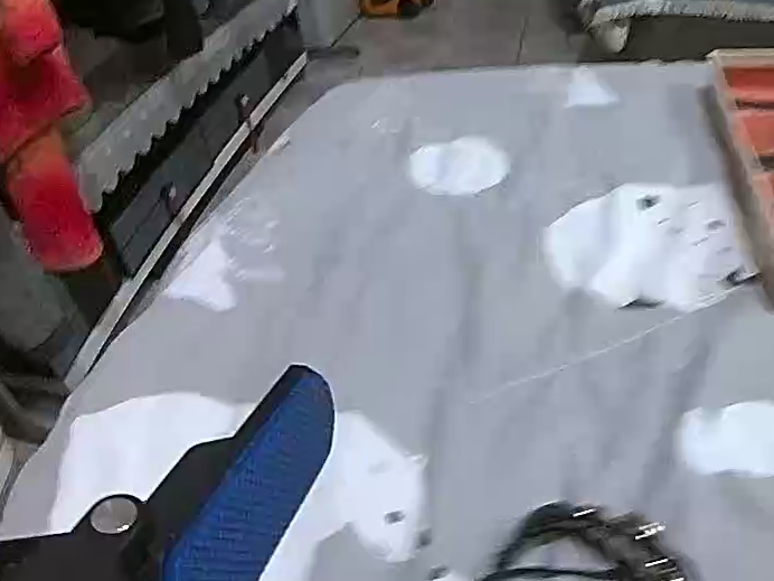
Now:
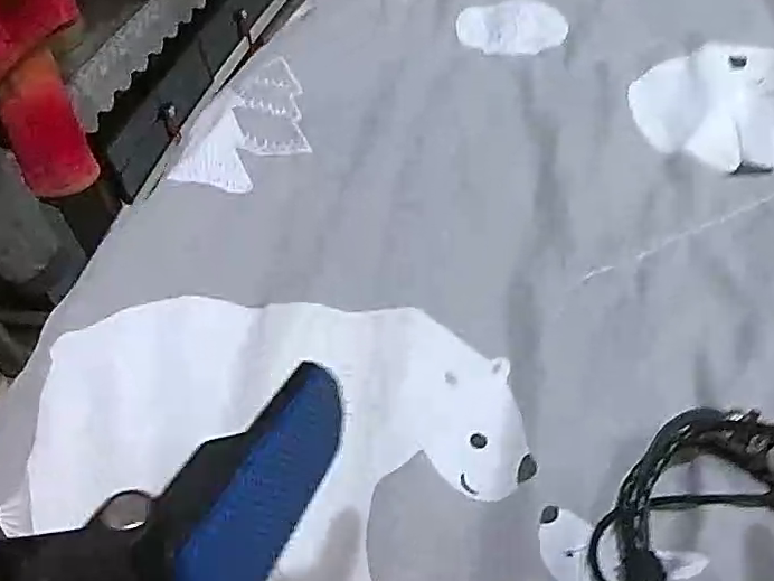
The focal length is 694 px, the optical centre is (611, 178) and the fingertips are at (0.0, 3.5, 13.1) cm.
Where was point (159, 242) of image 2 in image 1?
[157, 345]
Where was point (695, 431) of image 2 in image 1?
[553, 520]
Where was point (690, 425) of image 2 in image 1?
[549, 515]
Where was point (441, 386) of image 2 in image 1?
[369, 474]
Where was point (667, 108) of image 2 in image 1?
[578, 247]
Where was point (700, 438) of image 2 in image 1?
[558, 525]
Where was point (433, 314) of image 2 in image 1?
[368, 417]
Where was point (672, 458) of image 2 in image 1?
[536, 539]
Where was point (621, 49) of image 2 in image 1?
[548, 189]
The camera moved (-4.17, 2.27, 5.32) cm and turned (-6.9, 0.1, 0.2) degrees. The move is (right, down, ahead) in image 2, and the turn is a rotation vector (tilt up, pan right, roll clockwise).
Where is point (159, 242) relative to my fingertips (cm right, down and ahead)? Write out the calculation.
Match in image 1: (157, 345)
Lens distortion: too large to triangulate
Depth by eye ≈ 22.9 cm
Right of the camera ≈ -17.7 cm
Down from the camera ≈ 2.5 cm
Offset = (right, down, depth) - fingertips = (-17.7, 2.5, 22.9) - (0.0, 3.5, 13.1) = (-17.7, -1.0, 9.8) cm
Between the fingers? no
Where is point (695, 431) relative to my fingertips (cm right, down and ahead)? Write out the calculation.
Match in image 1: (553, 520)
Lens distortion: too large to triangulate
Depth by eye ≈ 16.8 cm
Right of the camera ≈ 2.1 cm
Down from the camera ≈ 6.5 cm
Offset = (right, down, depth) - fingertips = (2.1, 6.5, 16.8) - (0.0, 3.5, 13.1) = (2.1, 3.0, 3.7) cm
Between the fingers? no
